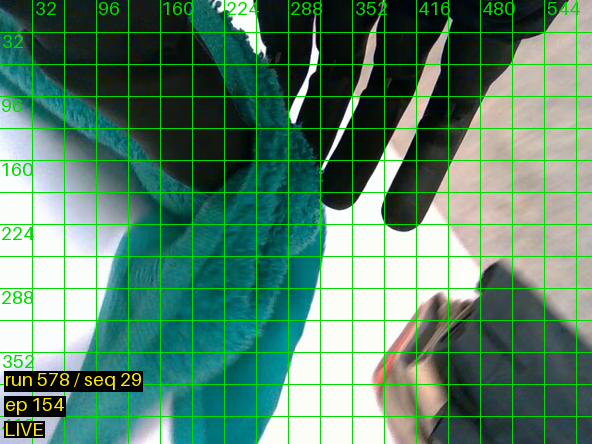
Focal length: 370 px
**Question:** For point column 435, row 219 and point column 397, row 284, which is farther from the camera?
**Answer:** point column 435, row 219

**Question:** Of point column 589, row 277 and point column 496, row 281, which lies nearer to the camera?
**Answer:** point column 496, row 281

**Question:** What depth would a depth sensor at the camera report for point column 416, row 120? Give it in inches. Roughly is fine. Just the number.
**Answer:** 27

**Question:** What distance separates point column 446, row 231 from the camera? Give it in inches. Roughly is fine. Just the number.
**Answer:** 27

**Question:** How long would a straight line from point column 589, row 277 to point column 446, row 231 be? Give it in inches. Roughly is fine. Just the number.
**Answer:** 9

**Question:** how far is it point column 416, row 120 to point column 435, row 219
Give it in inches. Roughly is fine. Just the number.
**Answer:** 8

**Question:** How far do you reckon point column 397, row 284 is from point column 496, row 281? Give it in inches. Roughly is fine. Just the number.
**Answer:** 6

